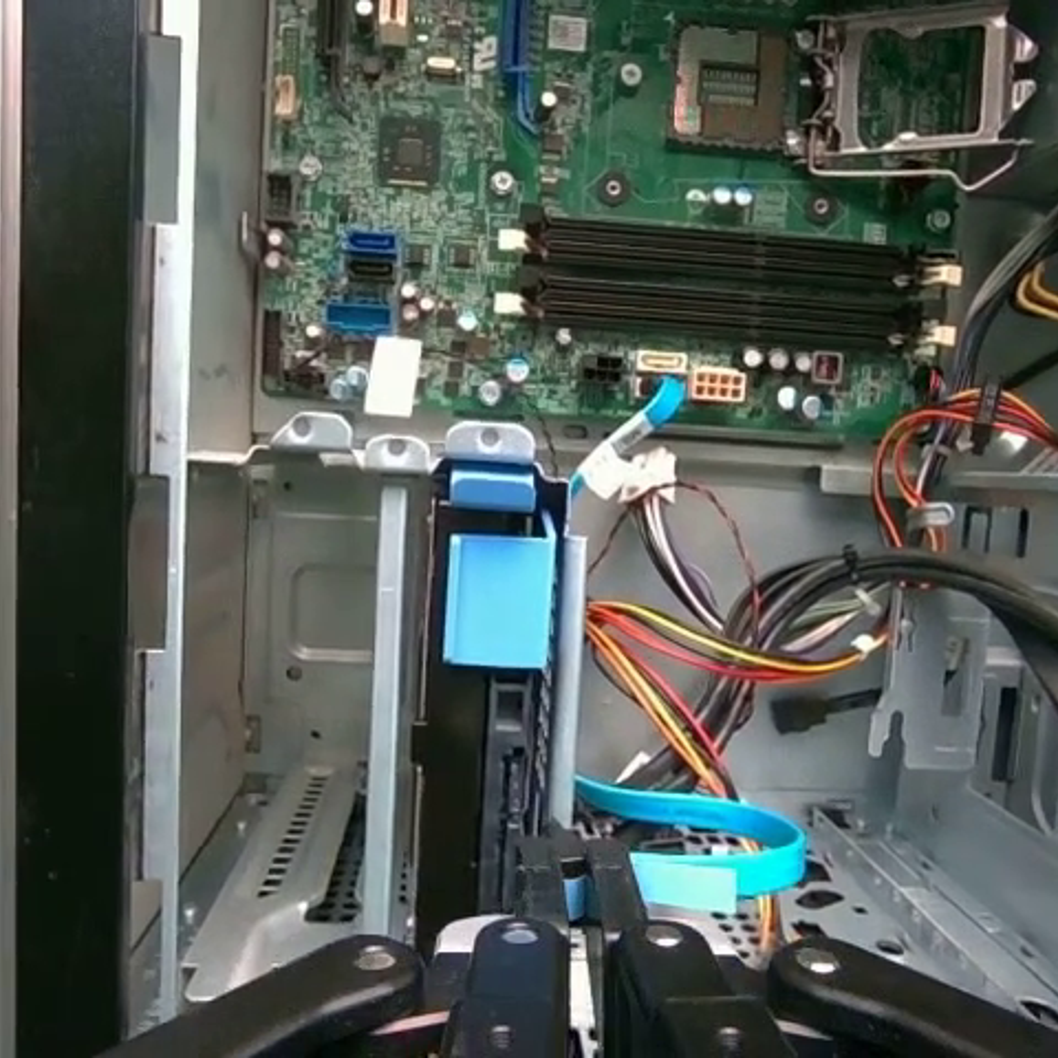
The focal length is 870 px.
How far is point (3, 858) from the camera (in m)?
0.330
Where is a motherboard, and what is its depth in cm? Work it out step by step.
Position in the image: (556, 192)
Opposite edges: (263, 220), (953, 220)
Size in pixels = 953 - 263 = 690 px
Actual size ≈ 24.2 cm
Distance = focal length * actual size / size in pixels = 870 * 24.2 / 690 = 30.5 cm
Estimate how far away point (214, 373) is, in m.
0.258
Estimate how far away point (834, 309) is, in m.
0.306
